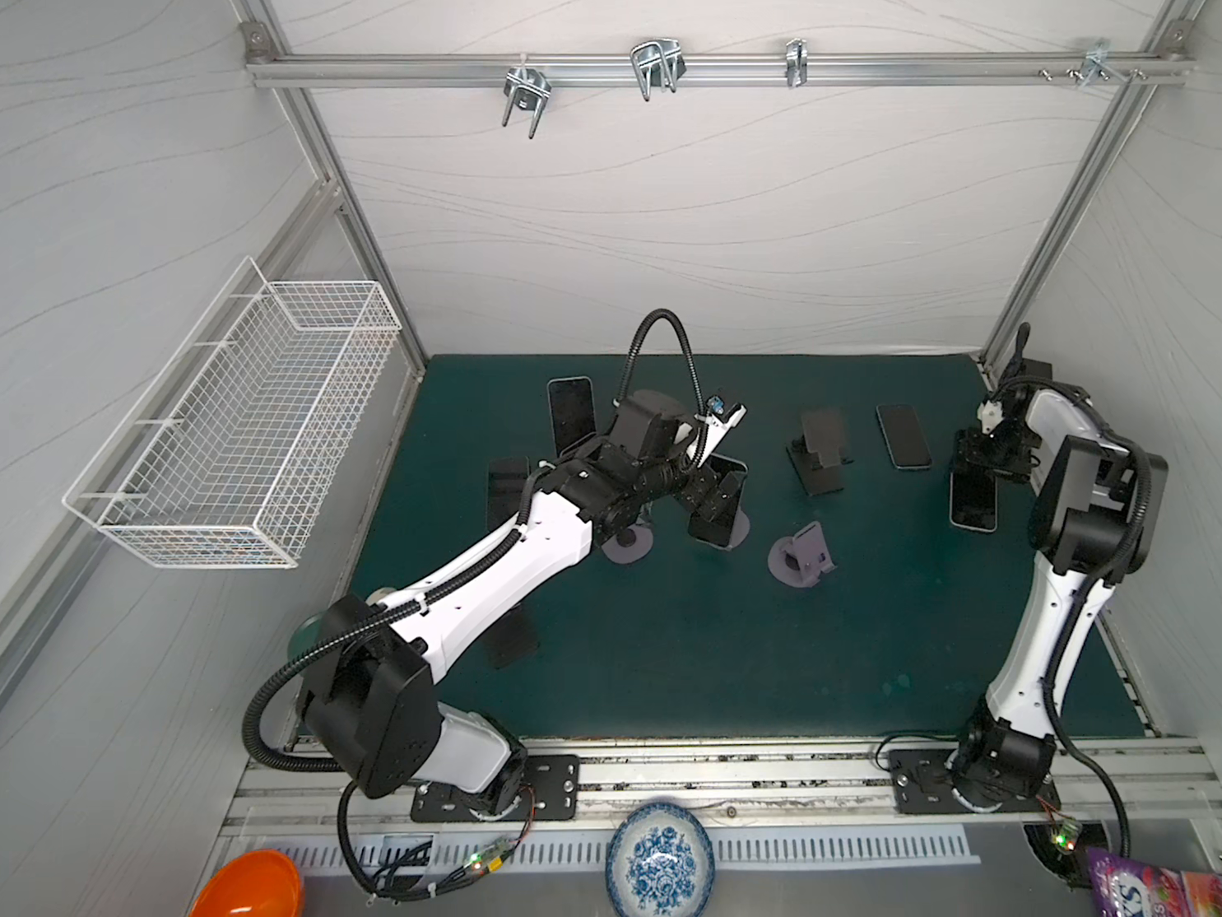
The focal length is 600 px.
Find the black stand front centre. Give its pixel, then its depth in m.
(516, 635), 0.873 m
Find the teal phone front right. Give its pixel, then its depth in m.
(904, 433), 1.119 m
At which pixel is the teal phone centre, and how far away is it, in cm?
(706, 521), 73.2 cm
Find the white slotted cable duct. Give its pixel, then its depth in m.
(313, 853), 0.711 m
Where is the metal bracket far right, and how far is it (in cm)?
(1095, 58), 78.4 cm
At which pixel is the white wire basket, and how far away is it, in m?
(229, 458), 0.693 m
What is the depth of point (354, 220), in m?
0.995
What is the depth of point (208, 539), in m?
0.562
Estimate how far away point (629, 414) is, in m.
0.604
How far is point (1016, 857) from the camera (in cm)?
71.4
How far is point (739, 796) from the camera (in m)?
0.747
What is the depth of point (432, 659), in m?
0.431
